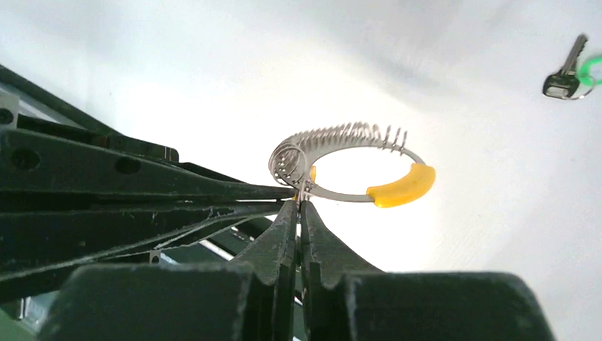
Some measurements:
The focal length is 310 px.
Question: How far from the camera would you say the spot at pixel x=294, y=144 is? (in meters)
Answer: Roughly 0.182m.

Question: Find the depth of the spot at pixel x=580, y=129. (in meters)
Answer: 0.280m.

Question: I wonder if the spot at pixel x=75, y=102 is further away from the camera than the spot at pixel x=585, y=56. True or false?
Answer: true

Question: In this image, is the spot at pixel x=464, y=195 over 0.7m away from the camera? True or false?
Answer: false

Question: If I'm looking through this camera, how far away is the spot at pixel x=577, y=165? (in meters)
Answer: Looks like 0.289m.

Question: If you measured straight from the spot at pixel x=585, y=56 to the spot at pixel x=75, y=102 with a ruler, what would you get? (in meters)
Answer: Somewhere around 0.616m.

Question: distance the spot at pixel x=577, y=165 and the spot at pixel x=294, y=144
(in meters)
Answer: Close to 0.284m.

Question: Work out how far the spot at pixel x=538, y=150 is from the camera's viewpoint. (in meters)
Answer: It's about 0.295m away.

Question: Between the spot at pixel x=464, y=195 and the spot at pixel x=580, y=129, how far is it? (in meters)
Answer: It comes to 0.114m.

